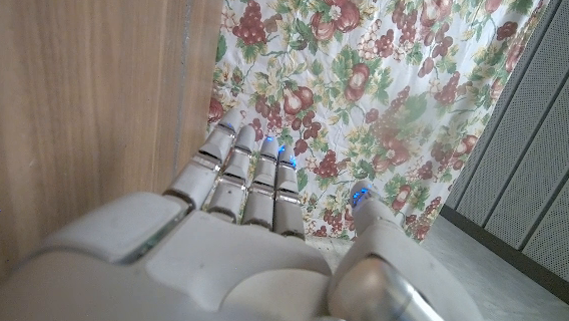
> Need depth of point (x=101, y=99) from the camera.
about 17.5 centimetres
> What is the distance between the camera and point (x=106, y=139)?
about 19.0 centimetres
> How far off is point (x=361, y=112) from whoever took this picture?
about 66.7 centimetres
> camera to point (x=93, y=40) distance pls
about 15.7 centimetres
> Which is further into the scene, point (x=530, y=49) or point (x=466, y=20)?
point (x=530, y=49)
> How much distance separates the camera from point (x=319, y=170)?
about 71.4 centimetres
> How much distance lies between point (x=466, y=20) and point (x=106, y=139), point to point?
about 83.6 centimetres
